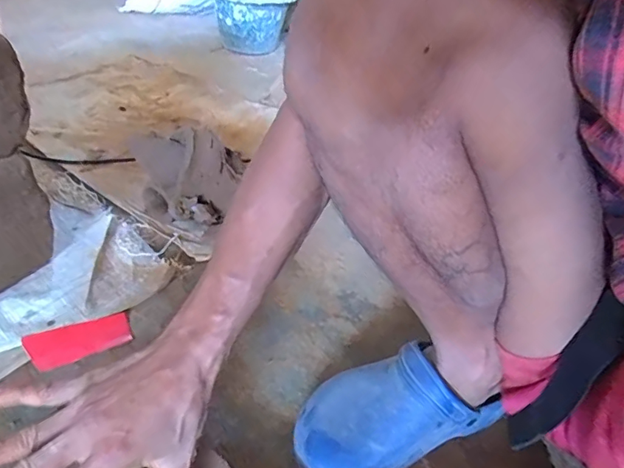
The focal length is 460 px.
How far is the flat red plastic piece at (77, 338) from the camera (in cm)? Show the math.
Opposite edges: (27, 355), (131, 329)
Actual size: about 12.5 cm
Apparent size = sqrt((131 - 27)^2 + (355 - 329)^2) = 107 px
Distance from the camera = focal length * actual size / apparent size = 460 * 12.5 / 107 = 53.7 cm
